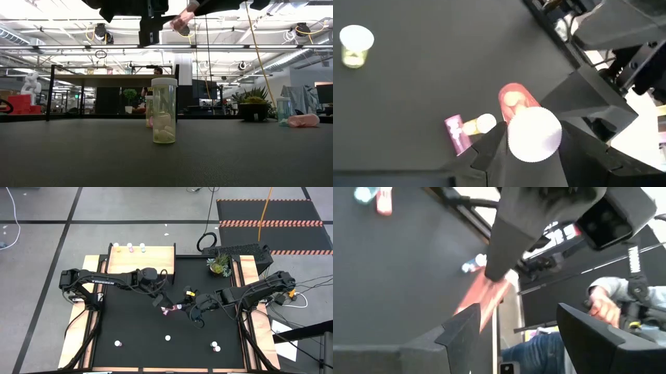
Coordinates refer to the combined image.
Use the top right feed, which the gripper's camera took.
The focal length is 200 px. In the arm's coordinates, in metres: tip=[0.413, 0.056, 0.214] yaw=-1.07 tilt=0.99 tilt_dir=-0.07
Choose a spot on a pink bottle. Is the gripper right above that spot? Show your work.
Pink bottle: pixel (534, 134)
Going straight down, the gripper lands at: (531, 128)
Error right in the image ~ -0.008 m
Error up in the image ~ -0.006 m
Image right, in the arm's axes = (cos(yaw), sin(yaw)) = (cos(-1.07), sin(-1.07)) = (0.480, -0.877)
Image up, in the arm's axes = (-sin(yaw), cos(yaw)) = (0.877, 0.480)
Move = error right * image right + error up * image up = -0.008 * (0.480, -0.877) + (-0.006) * (0.877, 0.480) = (-0.009, 0.004) m
Goal = tip + move = (0.413, 0.056) + (-0.009, 0.004) = (0.404, 0.060) m
Distance to move = sqrt((-0.009)**2 + 0.004**2) = 0.010 m
Lined up (within 0.02 m)? 0.010 < 0.02, so yes
